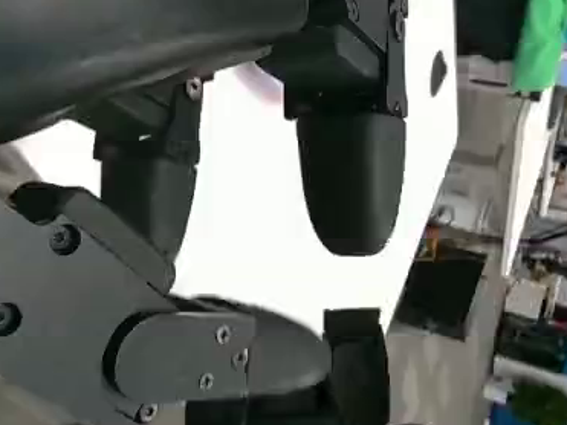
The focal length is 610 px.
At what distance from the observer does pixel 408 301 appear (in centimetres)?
283.5

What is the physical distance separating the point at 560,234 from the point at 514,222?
105.4cm

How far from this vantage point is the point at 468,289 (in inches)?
106.94

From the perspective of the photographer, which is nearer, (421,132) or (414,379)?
(421,132)

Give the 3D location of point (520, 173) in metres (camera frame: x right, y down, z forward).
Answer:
(0.526, -0.087, 1.306)

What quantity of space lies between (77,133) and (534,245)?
2.502 m

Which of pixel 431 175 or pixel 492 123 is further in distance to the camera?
pixel 492 123

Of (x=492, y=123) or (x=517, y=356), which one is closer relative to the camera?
(x=492, y=123)

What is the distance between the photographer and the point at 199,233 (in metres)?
0.339

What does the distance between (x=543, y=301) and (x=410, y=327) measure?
9.755 ft

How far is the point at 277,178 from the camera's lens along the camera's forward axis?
0.409 m

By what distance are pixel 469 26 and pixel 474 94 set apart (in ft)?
1.065

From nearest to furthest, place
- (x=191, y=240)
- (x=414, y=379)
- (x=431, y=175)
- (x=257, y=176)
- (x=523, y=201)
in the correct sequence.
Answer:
1. (x=191, y=240)
2. (x=257, y=176)
3. (x=431, y=175)
4. (x=523, y=201)
5. (x=414, y=379)

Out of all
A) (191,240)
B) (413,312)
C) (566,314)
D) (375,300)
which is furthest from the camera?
(566,314)

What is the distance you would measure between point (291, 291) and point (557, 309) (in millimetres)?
5374

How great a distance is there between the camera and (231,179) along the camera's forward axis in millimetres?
357

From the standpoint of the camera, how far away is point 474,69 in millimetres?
1052

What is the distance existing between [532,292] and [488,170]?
14.346 feet

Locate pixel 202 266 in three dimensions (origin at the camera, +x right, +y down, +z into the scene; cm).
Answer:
(-4.6, 3.1, 35.0)

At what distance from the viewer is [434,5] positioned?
0.645 metres

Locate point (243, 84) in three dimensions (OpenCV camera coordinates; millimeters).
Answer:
(-23, -74, 347)

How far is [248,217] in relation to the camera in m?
0.385

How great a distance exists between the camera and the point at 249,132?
1.191 feet
